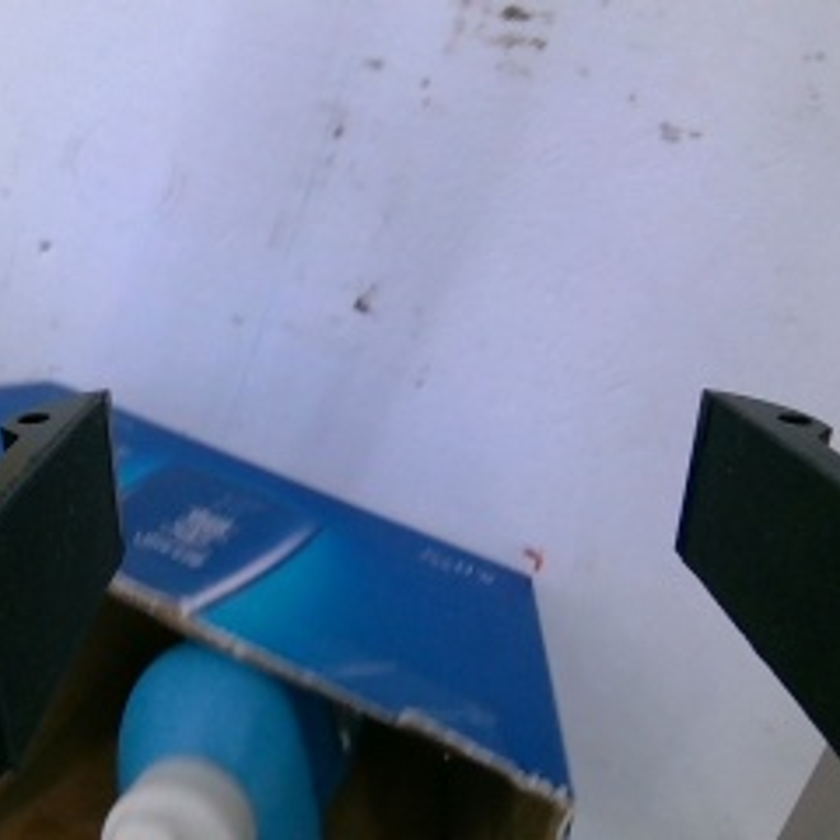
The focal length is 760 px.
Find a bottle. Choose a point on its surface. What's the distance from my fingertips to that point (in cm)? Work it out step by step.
Where the fingertips would meet: at (401, 470), depth ~ 11.4 cm
Bottle: at (218, 736), depth ~ 18.4 cm
Ahead = object depth - fingertip depth = 18.4 - 11.4 = 7.0 cm
Right of the fingertips ~ -3.8 cm
Down from the fingertips ~ 6.9 cm
Distance = sqrt(ahead**2 + right**2 + down**2) = sqrt(7.0**2 + (-3.8)**2 + 6.9**2) = 10.5 cm
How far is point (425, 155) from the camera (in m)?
0.33
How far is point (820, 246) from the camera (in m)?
0.30
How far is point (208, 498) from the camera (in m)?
0.28
